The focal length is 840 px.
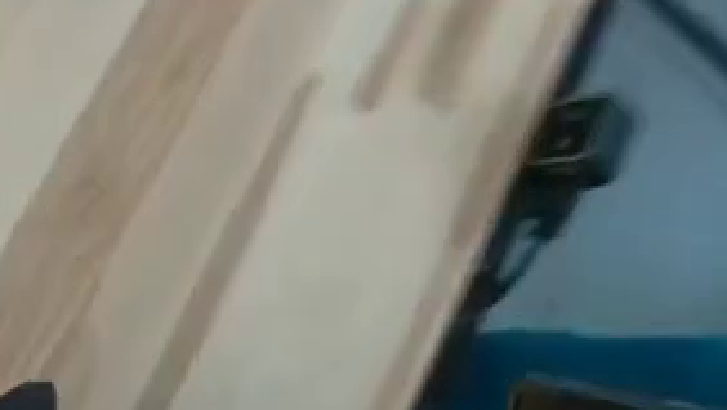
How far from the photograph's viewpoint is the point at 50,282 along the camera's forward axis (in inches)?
14.41

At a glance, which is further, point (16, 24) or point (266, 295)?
point (266, 295)

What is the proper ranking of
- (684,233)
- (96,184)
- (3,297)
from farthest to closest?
(684,233) → (96,184) → (3,297)

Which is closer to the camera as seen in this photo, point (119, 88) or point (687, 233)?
point (119, 88)

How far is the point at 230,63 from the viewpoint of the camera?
427mm

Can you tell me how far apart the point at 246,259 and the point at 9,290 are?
0.120m

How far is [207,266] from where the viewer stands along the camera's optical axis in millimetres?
411

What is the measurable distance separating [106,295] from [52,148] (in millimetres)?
73

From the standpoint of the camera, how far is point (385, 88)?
478mm

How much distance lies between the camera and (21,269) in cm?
36.0

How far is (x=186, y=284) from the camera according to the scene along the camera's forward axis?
0.404 m

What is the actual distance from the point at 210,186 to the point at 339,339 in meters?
0.108

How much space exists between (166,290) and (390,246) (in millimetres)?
134

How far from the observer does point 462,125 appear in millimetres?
506

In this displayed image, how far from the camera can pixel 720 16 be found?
2.032 metres

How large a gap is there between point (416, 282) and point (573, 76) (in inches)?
6.76

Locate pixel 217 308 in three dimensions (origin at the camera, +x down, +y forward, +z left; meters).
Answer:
(0.052, 0.412, 0.073)

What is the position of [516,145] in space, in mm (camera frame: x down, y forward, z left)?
(-34, 526, -87)

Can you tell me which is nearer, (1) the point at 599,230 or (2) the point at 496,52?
(2) the point at 496,52

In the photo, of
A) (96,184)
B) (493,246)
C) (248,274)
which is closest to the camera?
(96,184)

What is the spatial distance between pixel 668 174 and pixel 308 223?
1604 mm

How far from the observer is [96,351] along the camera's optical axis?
0.375 meters

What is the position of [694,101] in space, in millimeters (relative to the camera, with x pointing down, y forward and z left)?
(-214, 1964, -690)
